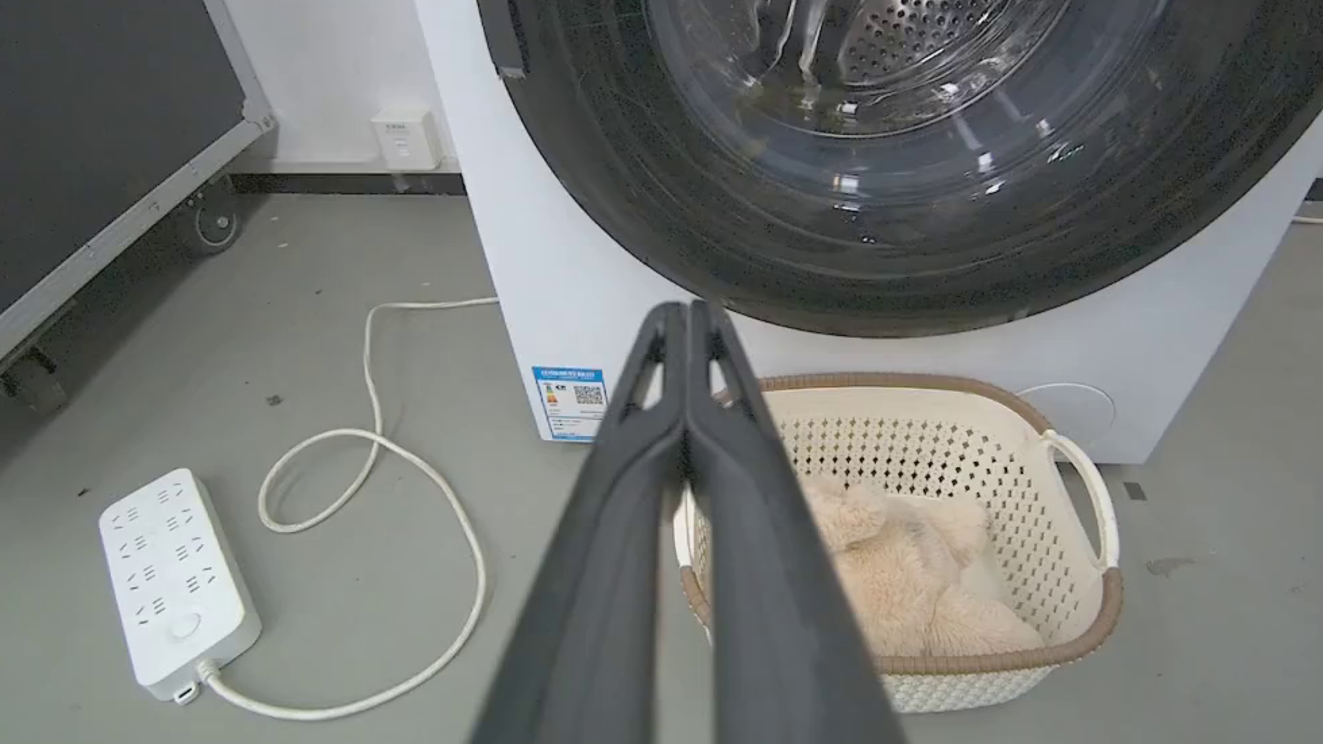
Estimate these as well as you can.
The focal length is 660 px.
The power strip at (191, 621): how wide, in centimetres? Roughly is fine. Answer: Probably around 10 centimetres.
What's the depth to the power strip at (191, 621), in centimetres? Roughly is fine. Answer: The depth is 56 centimetres.
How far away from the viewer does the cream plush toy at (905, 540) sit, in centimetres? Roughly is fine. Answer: It's 50 centimetres away.
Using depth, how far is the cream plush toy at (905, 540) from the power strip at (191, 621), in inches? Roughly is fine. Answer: ~24 inches
